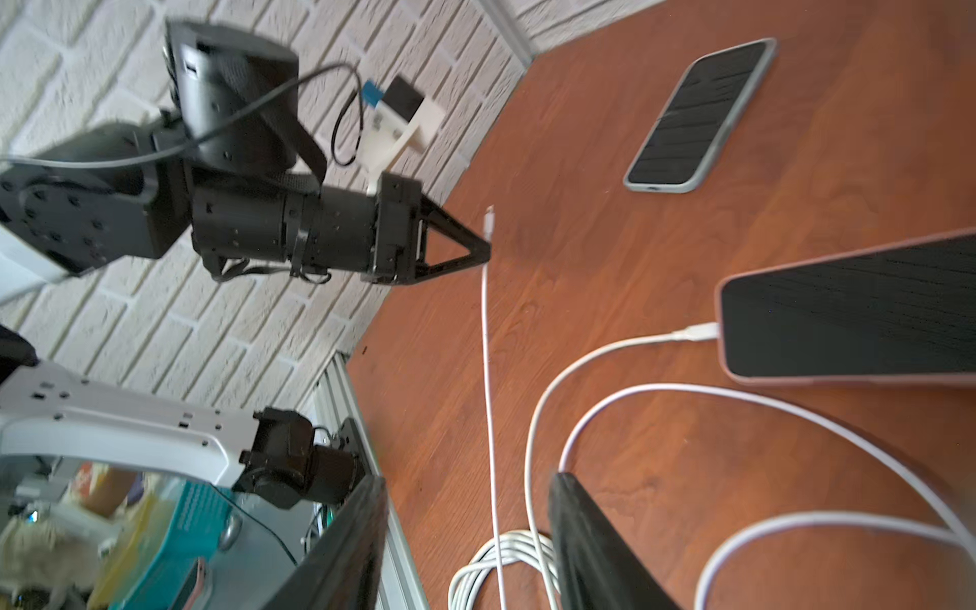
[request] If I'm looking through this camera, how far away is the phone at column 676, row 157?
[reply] 32 centimeters
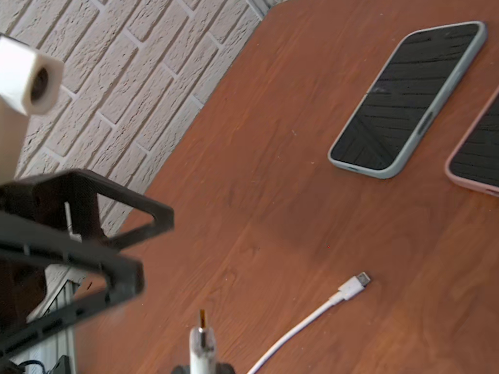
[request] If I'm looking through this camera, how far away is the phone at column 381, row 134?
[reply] 30 centimeters
